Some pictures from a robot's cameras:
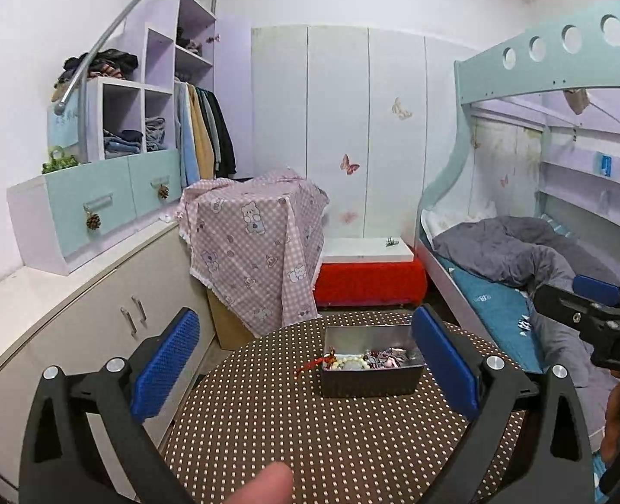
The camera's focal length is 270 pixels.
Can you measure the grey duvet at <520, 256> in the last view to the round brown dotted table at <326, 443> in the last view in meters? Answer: 1.211 metres.
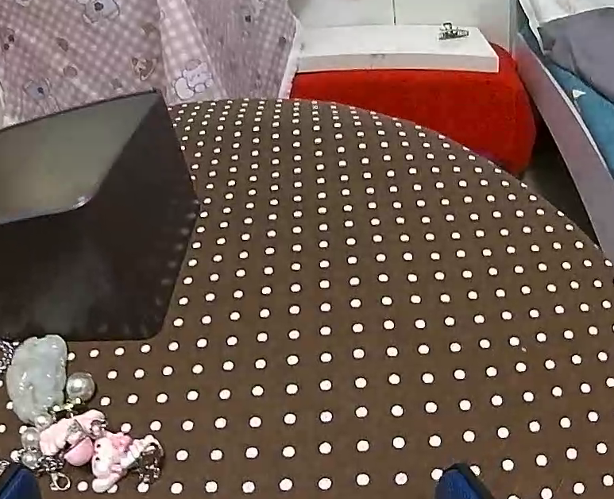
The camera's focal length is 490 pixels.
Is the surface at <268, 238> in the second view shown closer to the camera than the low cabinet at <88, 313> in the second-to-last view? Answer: Yes.
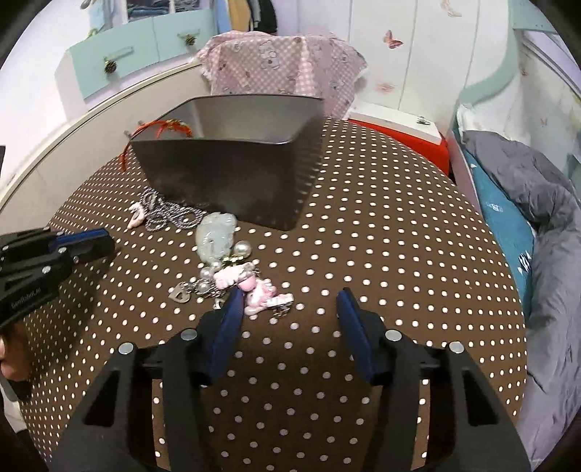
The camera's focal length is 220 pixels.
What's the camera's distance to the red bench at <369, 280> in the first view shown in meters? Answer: 1.546 metres.
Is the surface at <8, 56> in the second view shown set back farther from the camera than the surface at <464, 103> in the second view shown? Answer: No.
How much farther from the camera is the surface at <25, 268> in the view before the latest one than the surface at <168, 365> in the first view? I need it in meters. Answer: 0.084 metres.
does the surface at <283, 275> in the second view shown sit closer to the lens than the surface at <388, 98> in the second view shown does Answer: Yes.
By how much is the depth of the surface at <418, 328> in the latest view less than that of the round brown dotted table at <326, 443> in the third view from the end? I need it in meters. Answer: 0.168 metres.
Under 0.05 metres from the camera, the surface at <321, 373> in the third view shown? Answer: No.
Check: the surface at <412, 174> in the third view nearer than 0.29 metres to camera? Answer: Yes.
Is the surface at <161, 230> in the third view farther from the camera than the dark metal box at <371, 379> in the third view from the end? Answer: No.
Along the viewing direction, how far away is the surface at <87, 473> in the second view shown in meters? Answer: 0.145 metres.
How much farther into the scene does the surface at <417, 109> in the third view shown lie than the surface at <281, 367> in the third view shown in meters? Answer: 1.022 metres.
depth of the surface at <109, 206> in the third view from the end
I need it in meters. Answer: 0.684 metres.
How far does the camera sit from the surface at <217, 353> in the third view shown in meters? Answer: 0.072 metres.
